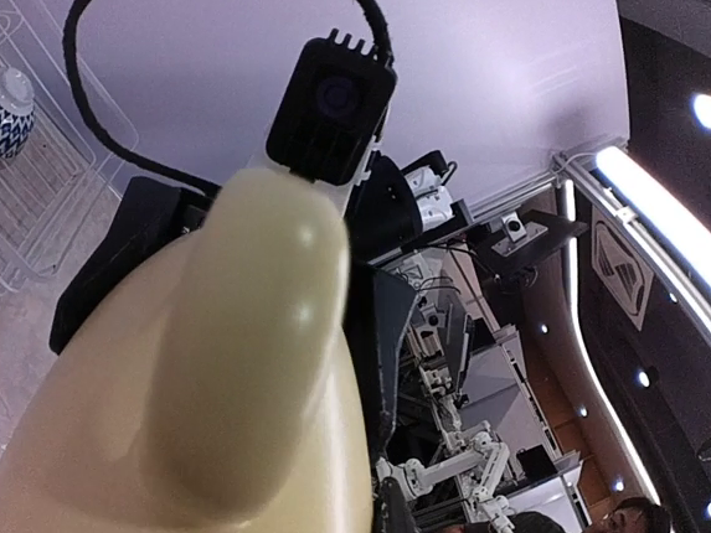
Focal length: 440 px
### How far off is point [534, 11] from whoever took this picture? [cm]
Approximately 58.7 centimetres.

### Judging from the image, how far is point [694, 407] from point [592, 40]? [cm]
About 398.0 centimetres, straight-line.

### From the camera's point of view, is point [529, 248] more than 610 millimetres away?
Yes.

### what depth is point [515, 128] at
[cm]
It's 73.4 centimetres away.

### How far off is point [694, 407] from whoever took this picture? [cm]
About 303.8 centimetres.

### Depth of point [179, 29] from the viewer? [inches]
20.6 inches from the camera.

